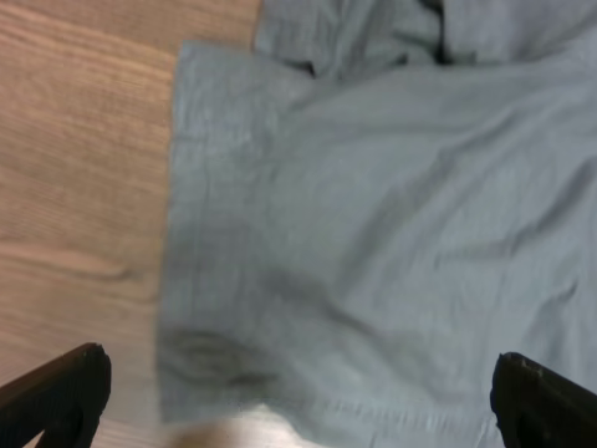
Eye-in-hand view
<question>Would you say the grey cloth at (435,210) is less than 600 mm from the gripper's fingertips?</question>
<answer>yep</answer>
